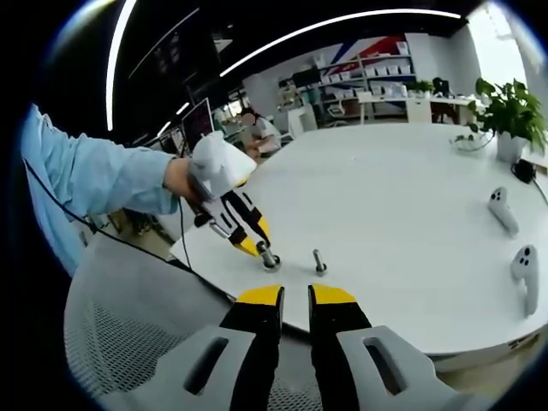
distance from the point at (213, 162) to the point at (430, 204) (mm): 446
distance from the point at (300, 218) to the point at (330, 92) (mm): 5628
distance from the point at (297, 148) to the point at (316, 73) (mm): 3428
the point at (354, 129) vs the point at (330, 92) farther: point at (330, 92)
